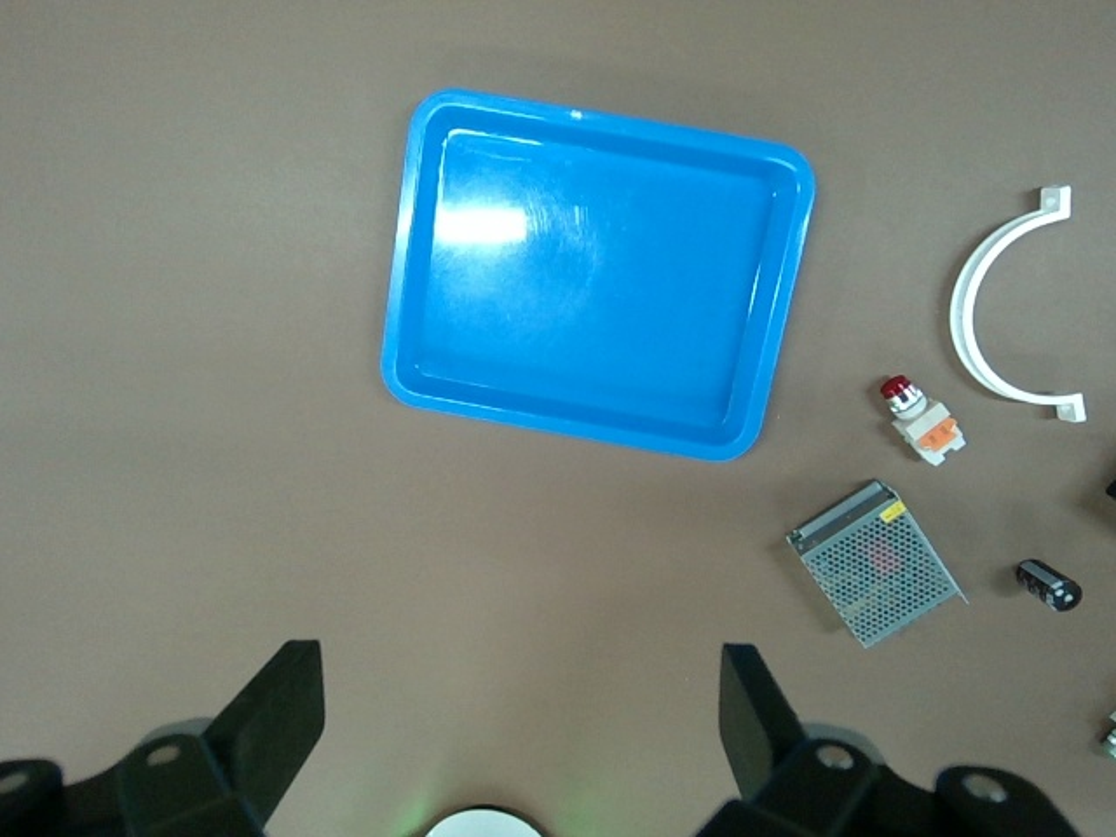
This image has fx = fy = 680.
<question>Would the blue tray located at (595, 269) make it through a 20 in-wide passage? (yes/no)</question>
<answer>Yes</answer>
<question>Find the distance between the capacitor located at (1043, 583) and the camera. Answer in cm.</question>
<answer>About 58 cm</answer>
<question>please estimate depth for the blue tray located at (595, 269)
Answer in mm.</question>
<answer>About 589 mm</answer>
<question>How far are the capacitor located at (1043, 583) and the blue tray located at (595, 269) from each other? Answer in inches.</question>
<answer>About 19 in</answer>
